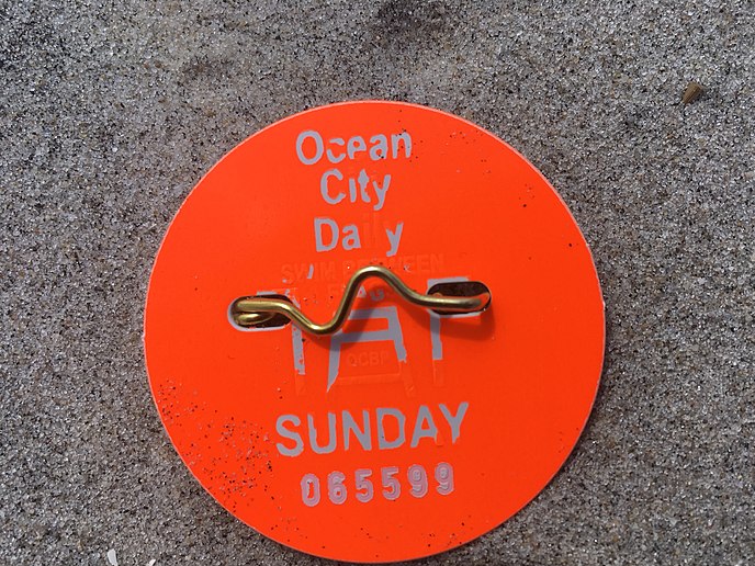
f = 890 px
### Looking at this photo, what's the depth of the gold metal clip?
8.4 centimetres

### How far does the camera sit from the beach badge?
8.8 centimetres

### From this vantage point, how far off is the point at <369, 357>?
8.8 centimetres

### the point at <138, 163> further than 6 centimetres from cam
yes

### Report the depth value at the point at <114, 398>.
9.2 centimetres

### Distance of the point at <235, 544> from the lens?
9.0 centimetres

